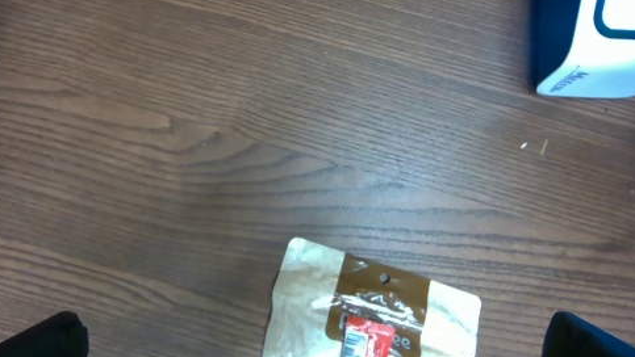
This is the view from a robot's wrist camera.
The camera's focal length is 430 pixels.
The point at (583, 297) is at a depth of 0.336 m.
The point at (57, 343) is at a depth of 0.081 m.
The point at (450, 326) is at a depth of 0.323 m.
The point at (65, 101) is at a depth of 0.328 m.
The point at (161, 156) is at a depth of 0.328 m.
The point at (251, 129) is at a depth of 0.334 m.
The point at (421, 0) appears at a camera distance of 0.348 m.
